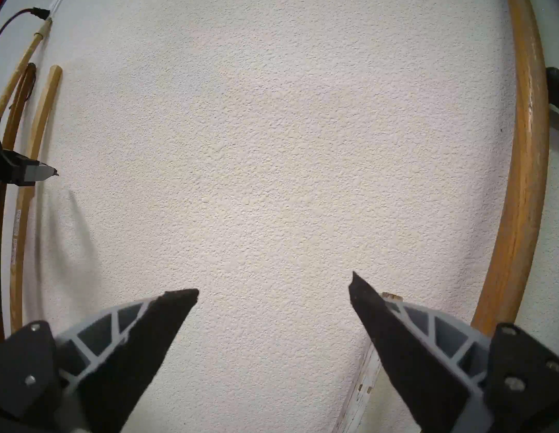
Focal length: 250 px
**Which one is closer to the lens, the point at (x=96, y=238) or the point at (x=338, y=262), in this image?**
the point at (x=338, y=262)

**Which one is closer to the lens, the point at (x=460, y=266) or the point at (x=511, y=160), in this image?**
the point at (x=511, y=160)

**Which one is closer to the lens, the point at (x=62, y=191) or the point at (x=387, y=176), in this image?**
the point at (x=387, y=176)

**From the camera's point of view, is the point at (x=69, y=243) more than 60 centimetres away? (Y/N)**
N

